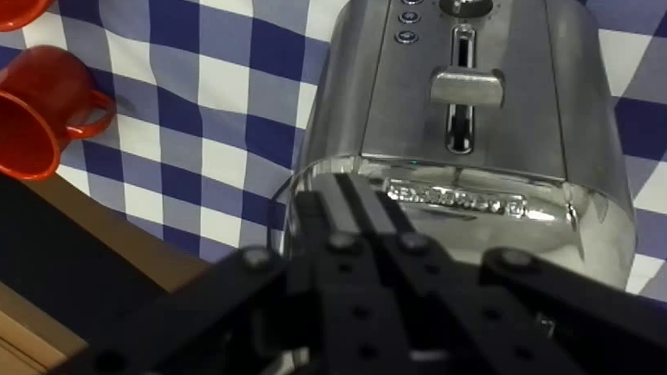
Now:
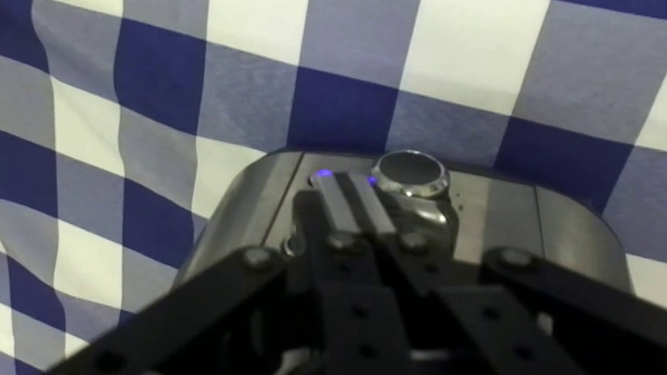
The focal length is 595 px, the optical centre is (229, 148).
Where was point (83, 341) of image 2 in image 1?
[216, 142]
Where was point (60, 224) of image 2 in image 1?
[201, 58]
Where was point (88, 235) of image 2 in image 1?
[223, 64]
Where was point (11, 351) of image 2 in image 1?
[158, 157]
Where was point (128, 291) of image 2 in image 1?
[252, 101]
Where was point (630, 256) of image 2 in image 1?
[601, 30]
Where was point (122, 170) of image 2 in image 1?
[251, 13]
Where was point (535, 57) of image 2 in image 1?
out of view
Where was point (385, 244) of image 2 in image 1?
on the gripper
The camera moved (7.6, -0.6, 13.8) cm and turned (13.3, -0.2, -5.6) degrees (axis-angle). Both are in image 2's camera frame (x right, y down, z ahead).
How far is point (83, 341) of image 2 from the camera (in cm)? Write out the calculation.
In image 1: (216, 142)
Lens distortion: small
Without the rotation = (216, 142) rotated by (-13.3, 0.2, 5.6) degrees = (212, 281)
Parallax in x = 212 - 83 = 129 px
Pixels from centre = 212 - 229 = -17 px
Depth = (focal length × move right - pixels from centre × move ahead) / parallax = (595 × 7.6 - (-17) × 13.8) / 129 = (4522 - (-234.6)) / 129 = 4756.6 / 129 = 36.9 cm
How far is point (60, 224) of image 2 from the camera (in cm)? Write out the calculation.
In image 1: (201, 58)
Lens distortion: small
Without the rotation = (201, 58) rotated by (-13.3, 0.2, 5.6) degrees = (205, 195)
Parallax in x = 205 - 60 = 145 px
Pixels from centre = 205 - 229 = -24 px
Depth = (focal length × move right - pixels from centre × move ahead) / parallax = (595 × 7.6 - (-24) × 13.8) / 145 = (4522 - (-331.2)) / 145 = 4853.2 / 145 = 33.5 cm
